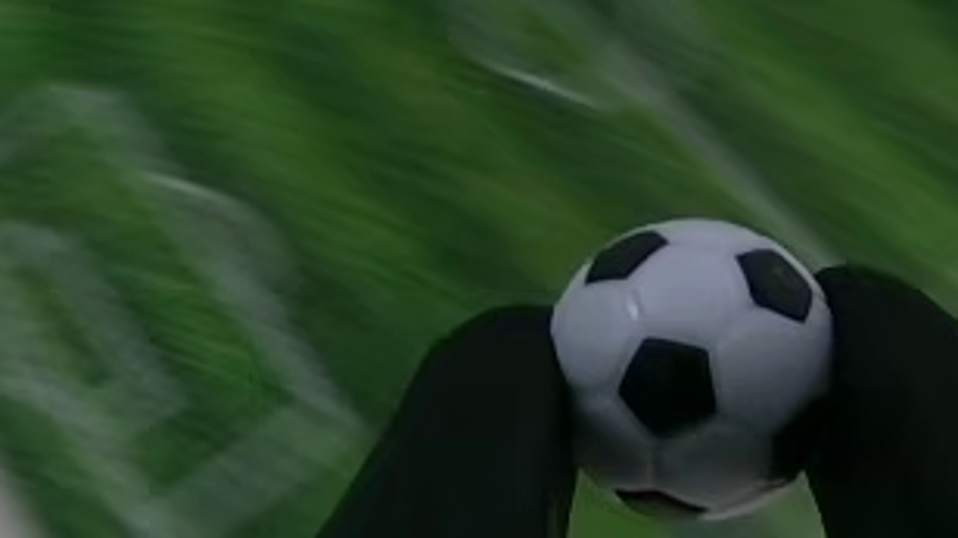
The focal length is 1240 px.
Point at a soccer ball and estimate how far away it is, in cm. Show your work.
Location: (688, 368)
Edges: (690, 222), (690, 517)
Size in pixels = 517 − 222 = 295 px
Real size ≈ 2.2 cm
Depth = focal length × real size / size in pixels = 1240 × 2.2 / 295 = 9.2 cm
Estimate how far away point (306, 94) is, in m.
0.21
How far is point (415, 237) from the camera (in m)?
0.19
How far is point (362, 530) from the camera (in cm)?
6.8
